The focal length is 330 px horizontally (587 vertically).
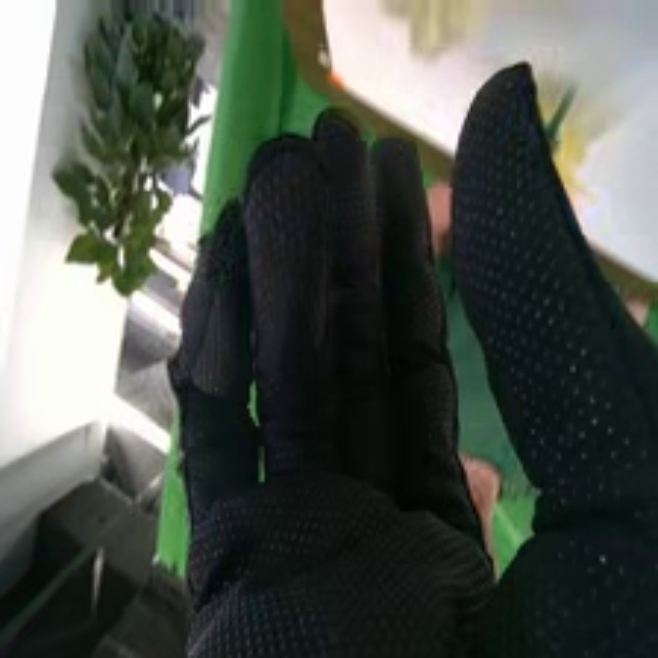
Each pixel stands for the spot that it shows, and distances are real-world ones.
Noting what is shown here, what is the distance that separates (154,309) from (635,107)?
12.367 ft

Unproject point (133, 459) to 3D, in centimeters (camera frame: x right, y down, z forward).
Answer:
(-190.8, 71.9, 316.7)

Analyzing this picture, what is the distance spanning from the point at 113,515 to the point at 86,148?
154.4cm

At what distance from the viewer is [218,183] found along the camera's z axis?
1.283m

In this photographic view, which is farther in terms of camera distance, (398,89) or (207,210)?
(207,210)

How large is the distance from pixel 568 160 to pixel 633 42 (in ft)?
0.215

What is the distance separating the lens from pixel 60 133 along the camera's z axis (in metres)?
2.101

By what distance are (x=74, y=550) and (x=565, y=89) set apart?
3.102 m

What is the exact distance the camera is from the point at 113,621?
208.2 cm

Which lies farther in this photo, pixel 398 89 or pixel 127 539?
pixel 127 539

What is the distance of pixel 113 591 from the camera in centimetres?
219.7

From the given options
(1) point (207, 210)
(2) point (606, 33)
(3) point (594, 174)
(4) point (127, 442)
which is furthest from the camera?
(4) point (127, 442)

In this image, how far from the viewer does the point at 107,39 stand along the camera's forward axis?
7.521ft

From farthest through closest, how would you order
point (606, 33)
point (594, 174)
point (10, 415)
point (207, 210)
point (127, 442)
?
point (127, 442) → point (10, 415) → point (207, 210) → point (594, 174) → point (606, 33)

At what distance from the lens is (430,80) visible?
17.7 cm

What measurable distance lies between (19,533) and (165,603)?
3.781ft

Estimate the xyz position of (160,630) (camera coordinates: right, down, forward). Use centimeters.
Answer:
(-110.1, 109.2, 210.4)

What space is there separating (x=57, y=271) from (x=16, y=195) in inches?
16.12

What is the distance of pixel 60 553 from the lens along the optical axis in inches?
93.43

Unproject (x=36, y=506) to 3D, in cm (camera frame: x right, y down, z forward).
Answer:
(-221.4, 75.9, 246.6)

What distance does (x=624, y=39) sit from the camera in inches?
4.01

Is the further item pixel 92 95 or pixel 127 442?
pixel 127 442

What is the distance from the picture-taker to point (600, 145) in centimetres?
14.2
